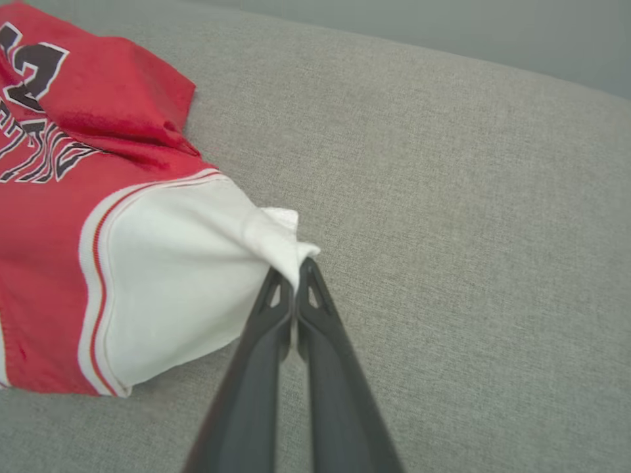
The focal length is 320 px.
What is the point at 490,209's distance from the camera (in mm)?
239

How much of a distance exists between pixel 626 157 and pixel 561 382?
207 millimetres

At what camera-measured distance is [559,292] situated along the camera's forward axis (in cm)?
21.8

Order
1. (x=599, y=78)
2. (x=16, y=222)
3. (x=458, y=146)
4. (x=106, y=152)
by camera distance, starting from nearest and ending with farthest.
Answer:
1. (x=16, y=222)
2. (x=106, y=152)
3. (x=458, y=146)
4. (x=599, y=78)

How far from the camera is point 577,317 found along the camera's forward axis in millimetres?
213

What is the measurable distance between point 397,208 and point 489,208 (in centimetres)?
6.5

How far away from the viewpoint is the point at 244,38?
12.28 inches

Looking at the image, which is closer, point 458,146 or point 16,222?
point 16,222

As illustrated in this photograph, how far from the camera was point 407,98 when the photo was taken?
28.5 cm

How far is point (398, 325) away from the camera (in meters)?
0.198

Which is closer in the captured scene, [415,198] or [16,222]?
[16,222]

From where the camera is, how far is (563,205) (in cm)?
24.9

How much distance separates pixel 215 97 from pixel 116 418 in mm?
241

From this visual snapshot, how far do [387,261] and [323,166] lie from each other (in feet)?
0.274

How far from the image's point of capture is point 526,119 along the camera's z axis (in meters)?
0.288

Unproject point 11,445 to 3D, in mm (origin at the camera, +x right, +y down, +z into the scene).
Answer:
(-172, 120, 159)

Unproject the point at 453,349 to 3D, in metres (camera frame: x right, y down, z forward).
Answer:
(0.080, 0.066, 0.196)

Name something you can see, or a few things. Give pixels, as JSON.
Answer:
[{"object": "sleeve", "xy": [176, 283]}]
